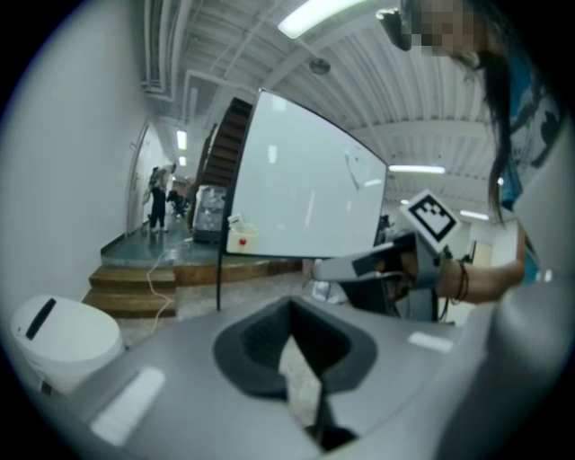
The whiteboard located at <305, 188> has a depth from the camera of 734 millimeters.
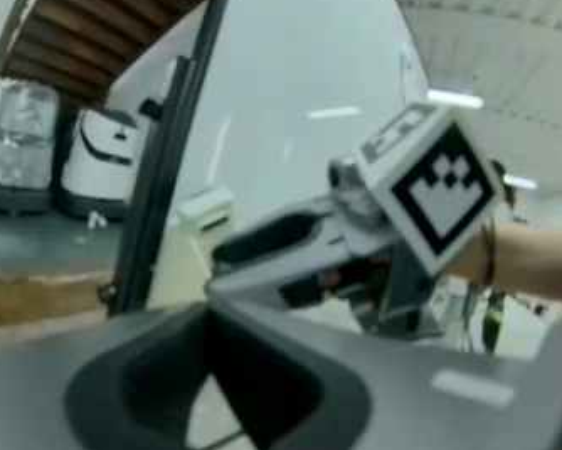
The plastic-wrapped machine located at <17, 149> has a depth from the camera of 1204 millimeters.
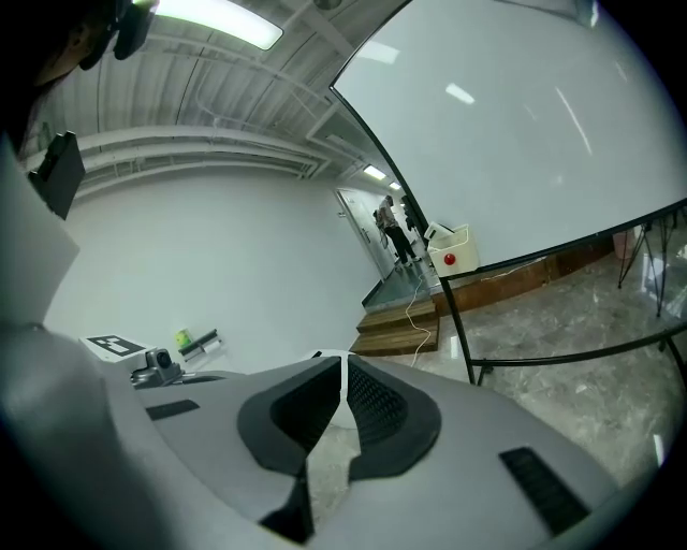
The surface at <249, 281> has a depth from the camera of 1256 millimeters.
